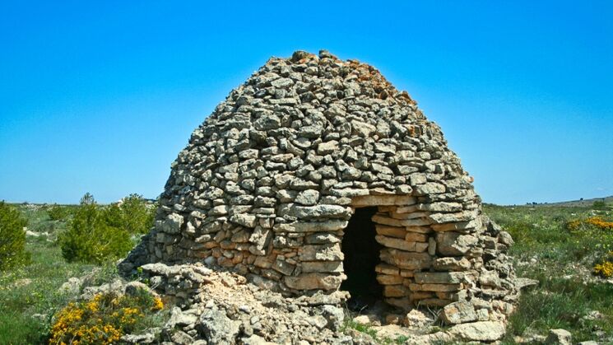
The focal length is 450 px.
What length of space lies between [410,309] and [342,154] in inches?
101

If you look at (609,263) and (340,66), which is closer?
(340,66)

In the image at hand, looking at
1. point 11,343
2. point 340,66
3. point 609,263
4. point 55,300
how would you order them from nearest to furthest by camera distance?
point 11,343, point 55,300, point 340,66, point 609,263

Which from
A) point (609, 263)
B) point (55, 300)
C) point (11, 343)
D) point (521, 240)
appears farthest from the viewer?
point (521, 240)

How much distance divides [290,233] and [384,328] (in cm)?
193

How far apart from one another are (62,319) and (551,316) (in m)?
6.88

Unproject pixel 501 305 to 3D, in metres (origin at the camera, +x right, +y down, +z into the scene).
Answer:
(2.97, 2.03, 6.93)

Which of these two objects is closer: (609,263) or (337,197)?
(337,197)

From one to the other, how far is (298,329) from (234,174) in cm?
249

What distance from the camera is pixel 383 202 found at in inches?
265

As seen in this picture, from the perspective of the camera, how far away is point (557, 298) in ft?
24.7

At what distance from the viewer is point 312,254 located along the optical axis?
6.20 metres

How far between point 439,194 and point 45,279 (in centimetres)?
840

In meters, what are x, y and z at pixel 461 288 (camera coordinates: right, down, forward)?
(2.28, 1.71, 6.70)

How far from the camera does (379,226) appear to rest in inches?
282

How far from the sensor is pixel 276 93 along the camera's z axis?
24.5ft

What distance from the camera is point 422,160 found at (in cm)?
707

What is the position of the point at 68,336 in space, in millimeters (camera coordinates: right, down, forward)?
(-2746, 1891, 5254)

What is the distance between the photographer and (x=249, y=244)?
639 cm

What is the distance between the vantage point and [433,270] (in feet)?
22.2

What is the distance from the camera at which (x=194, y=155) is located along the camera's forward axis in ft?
25.1

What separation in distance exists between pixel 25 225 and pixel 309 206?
15.2 m

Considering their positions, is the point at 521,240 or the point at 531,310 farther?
the point at 521,240
